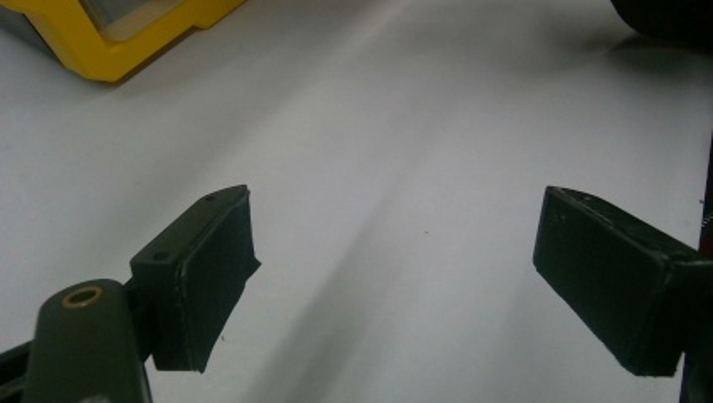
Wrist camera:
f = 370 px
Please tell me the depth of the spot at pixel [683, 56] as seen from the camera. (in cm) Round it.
approx. 25 cm
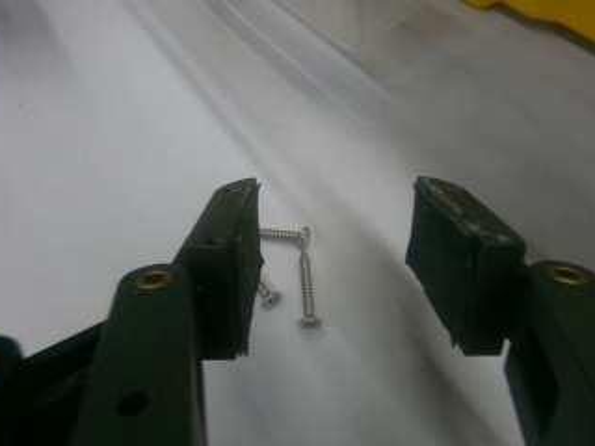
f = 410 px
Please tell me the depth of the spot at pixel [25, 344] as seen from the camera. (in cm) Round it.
approx. 13 cm
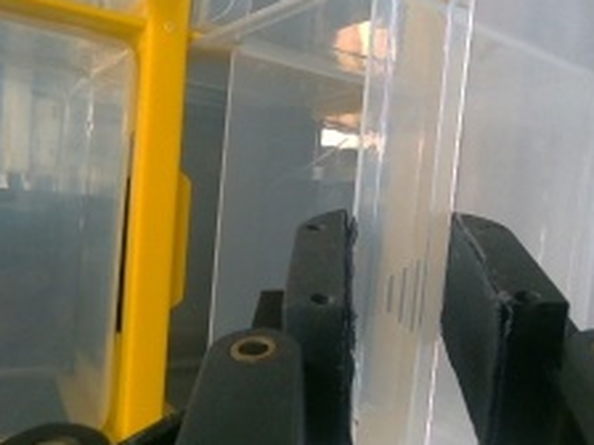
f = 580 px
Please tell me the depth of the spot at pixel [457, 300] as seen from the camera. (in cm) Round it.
approx. 9 cm
